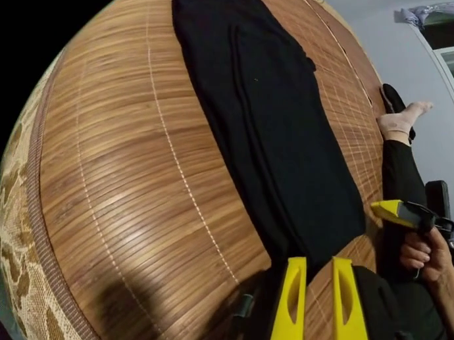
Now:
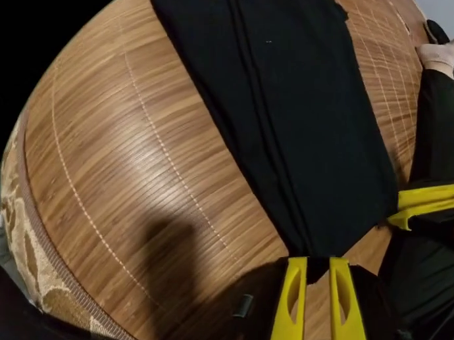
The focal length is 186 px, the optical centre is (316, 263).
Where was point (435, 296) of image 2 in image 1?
[422, 338]
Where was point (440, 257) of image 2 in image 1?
[420, 306]
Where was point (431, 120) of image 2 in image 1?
[396, 190]
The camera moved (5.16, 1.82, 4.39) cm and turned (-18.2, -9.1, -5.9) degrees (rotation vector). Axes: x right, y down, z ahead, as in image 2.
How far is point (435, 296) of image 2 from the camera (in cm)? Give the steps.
Same point in image 1: (422, 338)
Lens distortion: too large to triangulate
Estimated depth ≈ 29.3 cm
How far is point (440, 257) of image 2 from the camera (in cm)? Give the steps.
Same point in image 1: (420, 306)
Lens distortion: too large to triangulate
Estimated depth ≈ 29.1 cm
